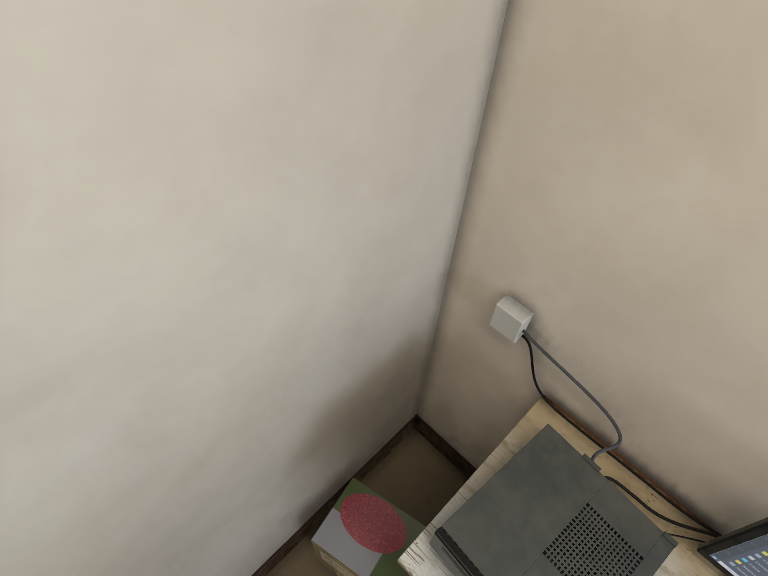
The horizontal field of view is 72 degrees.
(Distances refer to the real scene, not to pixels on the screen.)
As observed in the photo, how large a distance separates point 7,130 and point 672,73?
0.680 m

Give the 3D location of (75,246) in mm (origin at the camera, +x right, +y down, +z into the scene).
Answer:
(-272, -37, 465)

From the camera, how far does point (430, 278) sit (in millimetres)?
1157

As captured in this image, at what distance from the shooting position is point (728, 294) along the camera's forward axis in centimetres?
74.2

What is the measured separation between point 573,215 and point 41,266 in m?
0.735

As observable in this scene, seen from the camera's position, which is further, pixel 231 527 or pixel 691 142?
pixel 231 527

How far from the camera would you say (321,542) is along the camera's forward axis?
55.66 inches

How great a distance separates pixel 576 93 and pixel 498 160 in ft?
0.640

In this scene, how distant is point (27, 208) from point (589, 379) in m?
0.987

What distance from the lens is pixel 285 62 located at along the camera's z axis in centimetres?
51.3

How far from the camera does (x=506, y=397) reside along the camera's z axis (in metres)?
1.346

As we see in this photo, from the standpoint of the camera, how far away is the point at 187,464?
0.853 m

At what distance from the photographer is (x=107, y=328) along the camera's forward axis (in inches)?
21.67

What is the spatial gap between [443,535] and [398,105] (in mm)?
718

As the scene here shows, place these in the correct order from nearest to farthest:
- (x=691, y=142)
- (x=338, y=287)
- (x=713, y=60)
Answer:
(x=713, y=60)
(x=691, y=142)
(x=338, y=287)

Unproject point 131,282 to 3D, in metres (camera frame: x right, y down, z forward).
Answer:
(-0.257, -0.006, 0.537)

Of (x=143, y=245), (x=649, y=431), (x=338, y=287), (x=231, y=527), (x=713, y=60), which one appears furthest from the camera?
(x=231, y=527)

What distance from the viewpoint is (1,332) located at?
462 millimetres

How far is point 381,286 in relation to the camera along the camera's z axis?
99.2 centimetres

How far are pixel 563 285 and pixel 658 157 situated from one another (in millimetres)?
317

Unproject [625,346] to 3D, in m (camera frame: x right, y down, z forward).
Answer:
(0.432, 0.105, 0.943)

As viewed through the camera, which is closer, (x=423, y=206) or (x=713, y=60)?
(x=713, y=60)

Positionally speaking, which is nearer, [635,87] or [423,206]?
[635,87]
